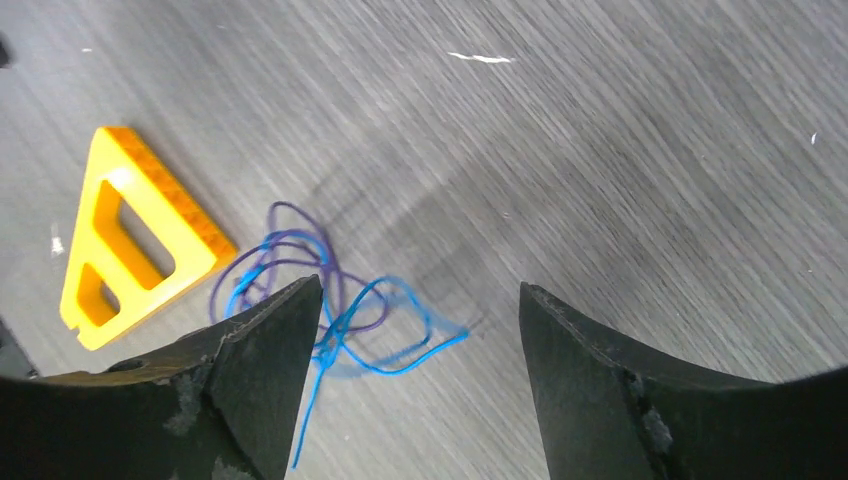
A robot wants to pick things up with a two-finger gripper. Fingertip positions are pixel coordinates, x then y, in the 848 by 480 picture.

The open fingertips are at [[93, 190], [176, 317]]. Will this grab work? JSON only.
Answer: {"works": true}

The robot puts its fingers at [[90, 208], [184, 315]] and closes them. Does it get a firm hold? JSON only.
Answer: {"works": true}

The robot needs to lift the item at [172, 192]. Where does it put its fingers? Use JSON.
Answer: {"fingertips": [[161, 256], [166, 332]]}

